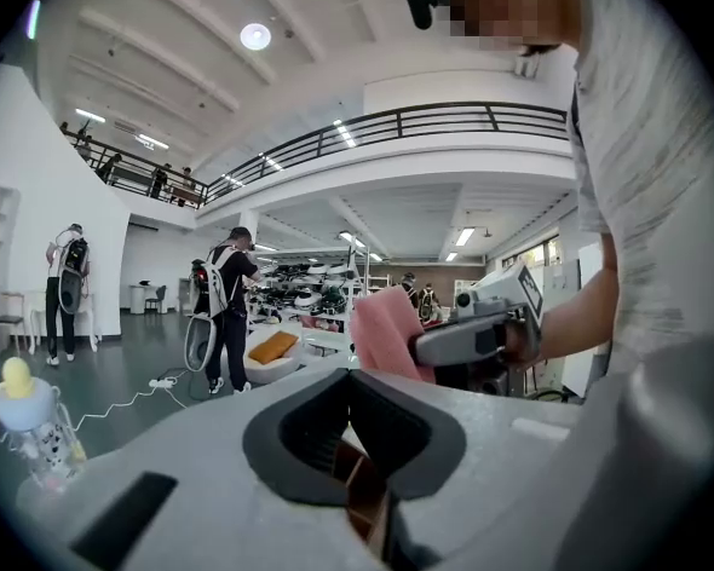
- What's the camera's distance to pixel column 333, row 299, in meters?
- Looks like 2.39 meters.
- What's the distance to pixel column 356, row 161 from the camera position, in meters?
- It's about 2.02 meters away.
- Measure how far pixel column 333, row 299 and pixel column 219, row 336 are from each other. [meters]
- The distance is about 1.41 meters.
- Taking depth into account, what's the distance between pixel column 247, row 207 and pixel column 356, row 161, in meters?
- Close to 2.07 meters.
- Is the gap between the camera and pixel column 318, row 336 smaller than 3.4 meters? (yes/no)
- Yes.
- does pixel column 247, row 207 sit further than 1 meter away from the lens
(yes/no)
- Yes.
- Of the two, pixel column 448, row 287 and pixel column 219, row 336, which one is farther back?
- Farther: pixel column 448, row 287
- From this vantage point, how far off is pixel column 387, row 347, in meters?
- It's about 0.12 meters away.
